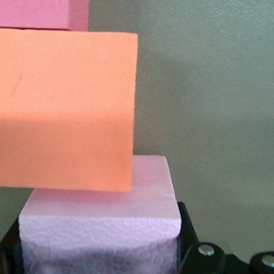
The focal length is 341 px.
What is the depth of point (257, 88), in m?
0.18
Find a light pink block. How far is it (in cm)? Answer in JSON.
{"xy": [100, 236], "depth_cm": 12.3}
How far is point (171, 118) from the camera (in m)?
0.19
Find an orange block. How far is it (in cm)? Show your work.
Pixel: (52, 106)
Edges: (48, 188), (53, 31)
Size in the image = sqrt((53 - 48)^2 + (188 - 31)^2) = 157 px
Real size: about 5.8 cm
Distance = focal length * real size / size in the image = 341 * 5.8 / 157 = 12.6 cm
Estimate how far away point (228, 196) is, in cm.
19.0
